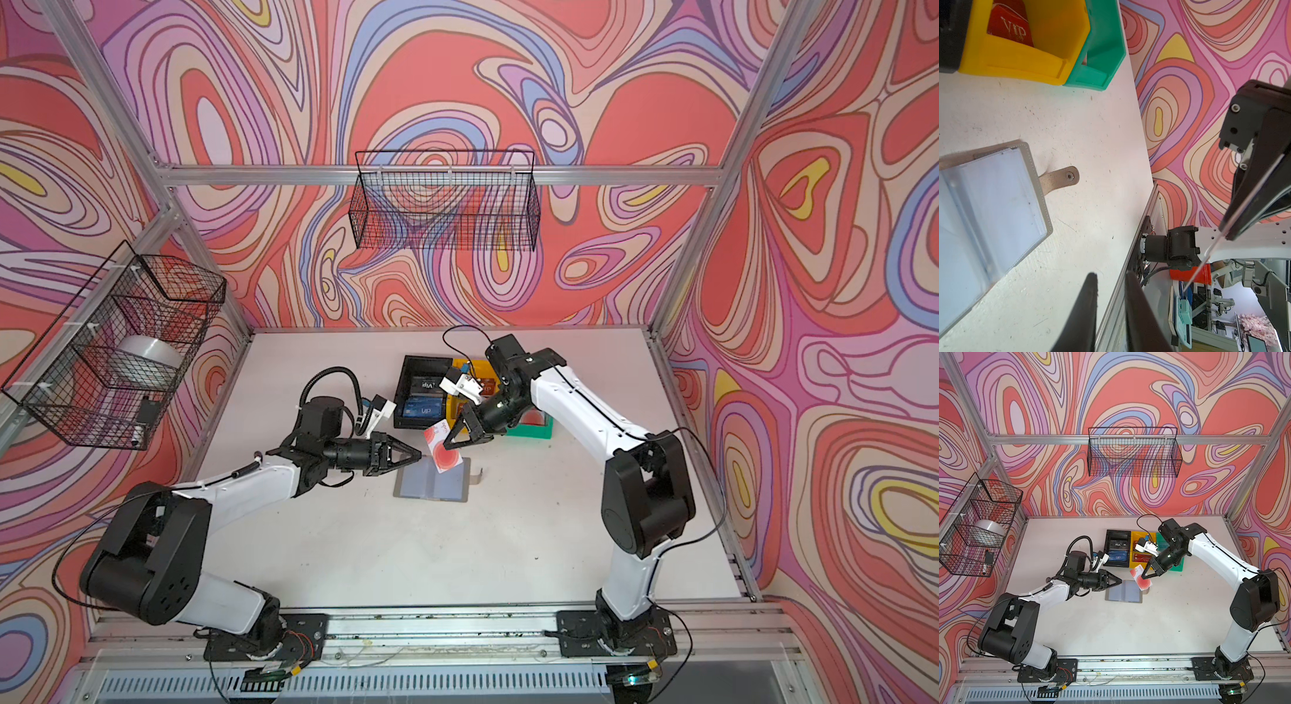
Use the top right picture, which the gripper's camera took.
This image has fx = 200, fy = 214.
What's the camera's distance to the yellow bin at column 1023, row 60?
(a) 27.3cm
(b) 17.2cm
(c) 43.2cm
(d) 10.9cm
(b) 17.2cm

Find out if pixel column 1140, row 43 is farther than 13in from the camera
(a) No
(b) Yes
(b) Yes

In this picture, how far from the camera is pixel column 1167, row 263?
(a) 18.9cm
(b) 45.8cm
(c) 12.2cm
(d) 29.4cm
(b) 45.8cm

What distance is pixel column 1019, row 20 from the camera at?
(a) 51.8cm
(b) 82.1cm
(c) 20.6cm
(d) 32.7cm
(c) 20.6cm

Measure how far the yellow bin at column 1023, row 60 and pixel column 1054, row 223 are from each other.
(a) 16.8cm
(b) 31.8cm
(a) 16.8cm

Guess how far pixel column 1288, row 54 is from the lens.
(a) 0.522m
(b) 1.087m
(a) 0.522m

